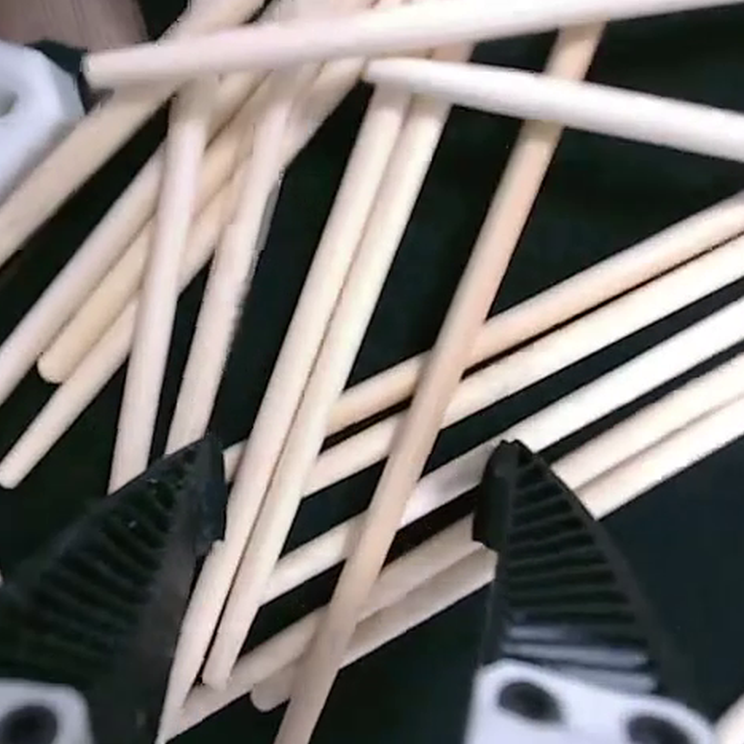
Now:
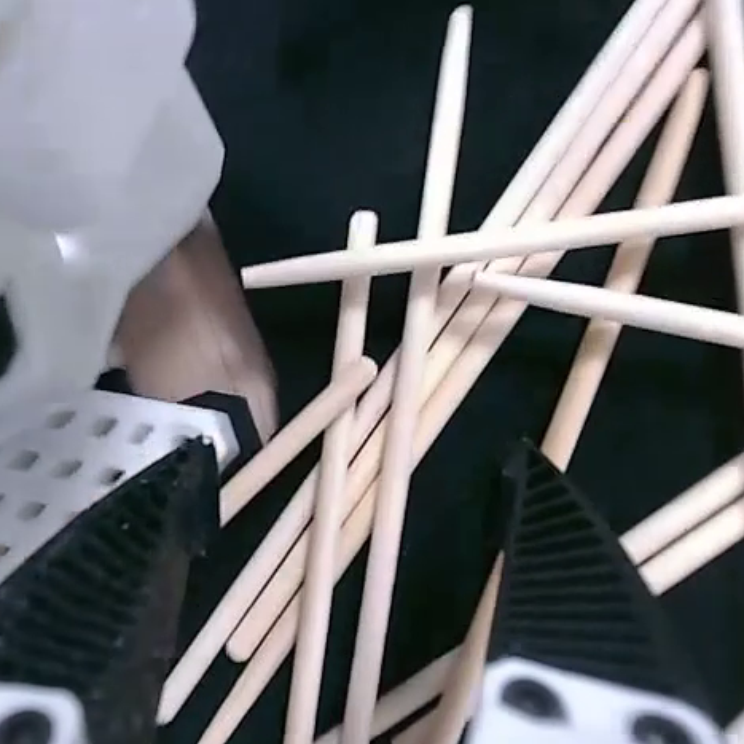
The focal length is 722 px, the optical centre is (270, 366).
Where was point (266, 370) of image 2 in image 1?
[130, 29]
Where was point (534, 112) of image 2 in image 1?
out of view
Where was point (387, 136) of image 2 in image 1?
out of view
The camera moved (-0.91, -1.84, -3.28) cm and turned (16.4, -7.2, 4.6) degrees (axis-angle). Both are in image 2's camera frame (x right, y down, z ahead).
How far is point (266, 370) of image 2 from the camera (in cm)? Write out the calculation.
In image 1: (130, 29)
Lens distortion: small
Corrected for the turn = (130, 29) rotated by (-16.4, 7.2, -4.6) degrees = (214, 267)
Disparity in y = 267 - 370 = -103 px
Pixels from centre = 267 - 366 = -99 px
Depth = (focal length · move down - pixels from centre · move ahead) / disparity = (722 · (-1.84) - (-99) · (-3.28)) / (-103) = (-1328.48 - 324.72) / (-103) = -1653.2 / (-103) = 16.1 cm
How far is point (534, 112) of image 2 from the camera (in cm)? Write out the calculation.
In image 1: out of view, so can't triangulate
Estimated depth ≈ 15.7 cm
